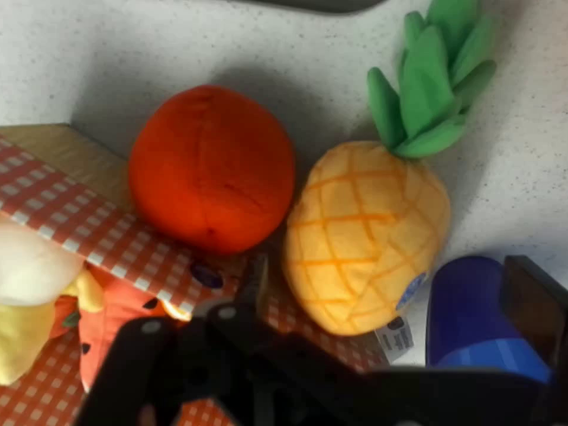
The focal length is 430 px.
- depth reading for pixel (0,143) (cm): 20.2
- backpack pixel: no backpack in this image
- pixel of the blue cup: (465,313)
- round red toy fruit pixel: (211,168)
